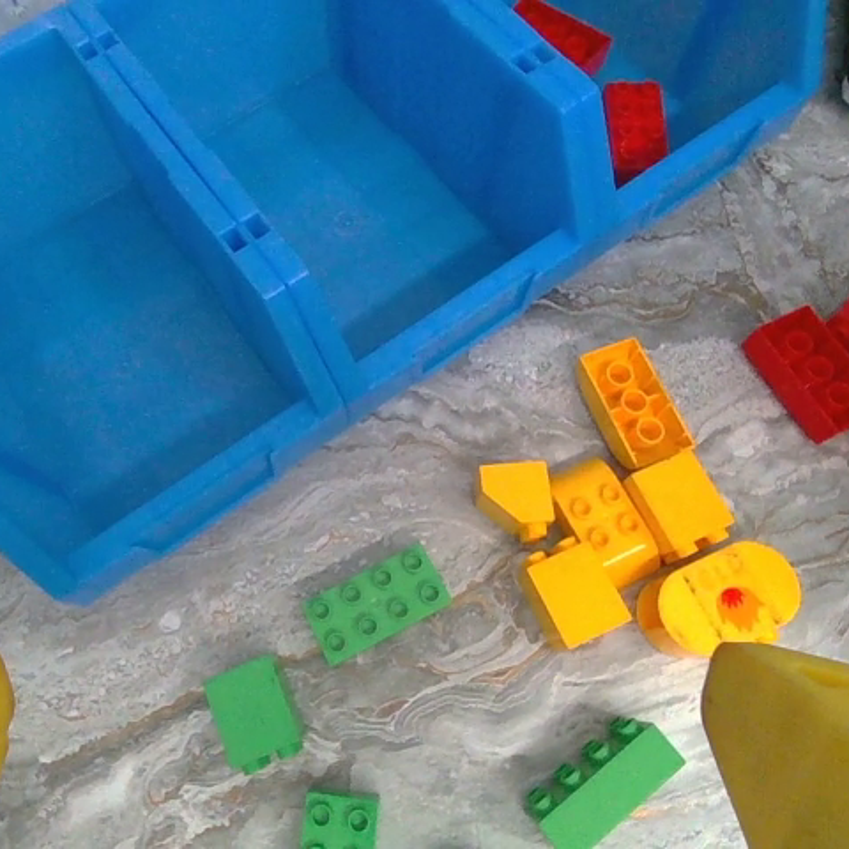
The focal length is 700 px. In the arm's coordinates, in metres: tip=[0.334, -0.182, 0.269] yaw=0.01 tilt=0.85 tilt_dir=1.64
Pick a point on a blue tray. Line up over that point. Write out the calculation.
Blue tray: at (301, 363)
Spot straight below the gripper: (388, 708)
Gap right in the image ≈ -0.033 m
Gap up in the image ≈ 0.134 m
Image right, in the arm's axes = (cos(yaw), sin(yaw)) = (cos(0.01), sin(0.01)) = (1.000, 0.010)
Image up, in the arm's axes = (-sin(yaw), cos(yaw)) = (-0.010, 1.000)
Move = gap right * image right + gap up * image up = -0.033 * (1.000, 0.010) + 0.134 * (-0.010, 1.000) = (-0.034, 0.134) m
Target = tip + move = (0.334, -0.182) + (-0.034, 0.134) = (0.300, -0.048) m
Length of the move = sqrt((-0.034)^2 + 0.134^2) = 0.138 m
Lined up to begin with (within 0.02 m)? 0.138 >= 0.02, so no
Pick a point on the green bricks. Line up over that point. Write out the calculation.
Green bricks: at (374, 604)
Spot straight below the gripper: (388, 708)
Gap right in the image ≈ -0.006 m
Gap up in the image ≈ 0.044 m
Image right, in the arm's axes = (cos(yaw), sin(yaw)) = (cos(0.01), sin(0.01)) = (1.000, 0.010)
Image up, in the arm's axes = (-sin(yaw), cos(yaw)) = (-0.010, 1.000)
Move = gap right * image right + gap up * image up = -0.006 * (1.000, 0.010) + 0.044 * (-0.010, 1.000) = (-0.006, 0.044) m
Target = tip + move = (0.334, -0.182) + (-0.006, 0.044) = (0.328, -0.138) m
Length of the move = sqrt((-0.006)^2 + 0.044^2) = 0.044 m
Lined up to begin with (within 0.02 m)? 0.044 >= 0.02, so no
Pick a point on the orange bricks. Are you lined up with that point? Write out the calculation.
Orange bricks: at (618, 513)
Spot straight below the gripper: (388, 708)
Gap right in the image ≈ 0.110 m
Gap up in the image ≈ 0.085 m
Image right, in the arm's axes = (cos(yaw), sin(yaw)) = (cos(0.01), sin(0.01)) = (1.000, 0.010)
Image up, in the arm's axes = (-sin(yaw), cos(yaw)) = (-0.010, 1.000)
Move = gap right * image right + gap up * image up = 0.110 * (1.000, 0.010) + 0.085 * (-0.010, 1.000) = (0.109, 0.086) m
Target = tip + move = (0.334, -0.182) + (0.109, 0.086) = (0.443, -0.096) m
Length of the move = sqrt(0.109^2 + 0.086^2) = 0.139 m
Lined up (within 0.02 m)? 0.139 >= 0.02, so no
